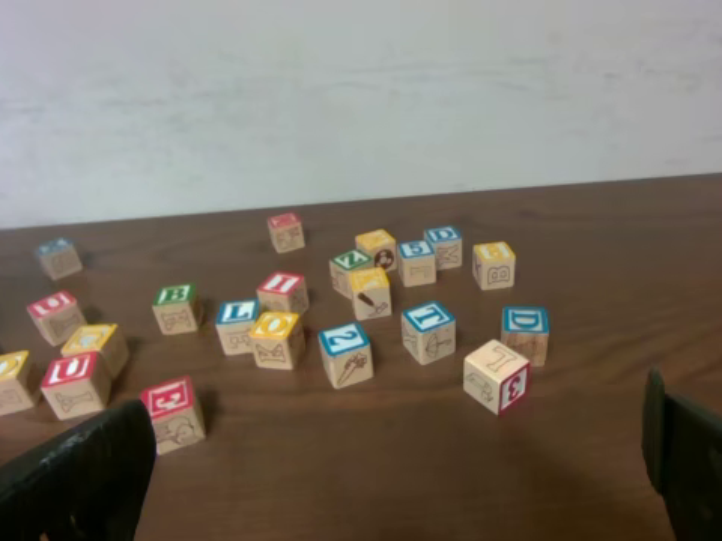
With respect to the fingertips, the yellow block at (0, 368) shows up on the left side of the frame.
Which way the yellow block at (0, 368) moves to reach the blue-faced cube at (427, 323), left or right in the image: right.
